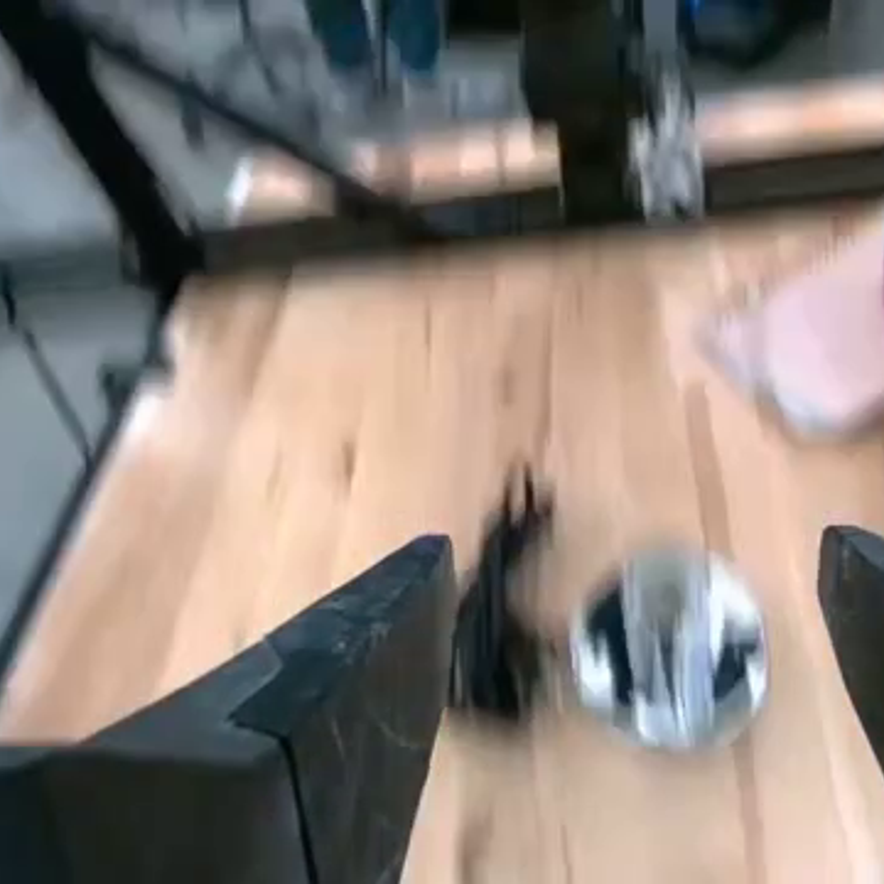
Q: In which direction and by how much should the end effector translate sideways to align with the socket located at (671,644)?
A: right by 42 mm
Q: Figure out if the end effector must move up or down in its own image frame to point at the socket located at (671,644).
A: down
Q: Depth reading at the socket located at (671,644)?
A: roughly 389 mm
